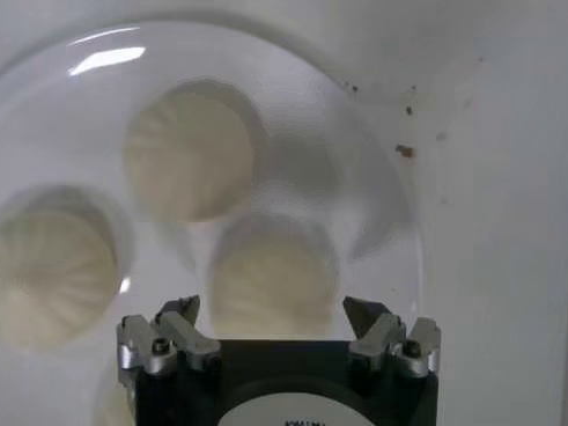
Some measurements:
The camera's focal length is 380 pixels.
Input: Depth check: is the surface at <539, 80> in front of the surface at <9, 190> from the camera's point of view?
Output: No
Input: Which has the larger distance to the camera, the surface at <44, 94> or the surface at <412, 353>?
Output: surface at <44, 94>
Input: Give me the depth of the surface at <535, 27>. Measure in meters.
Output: 0.311
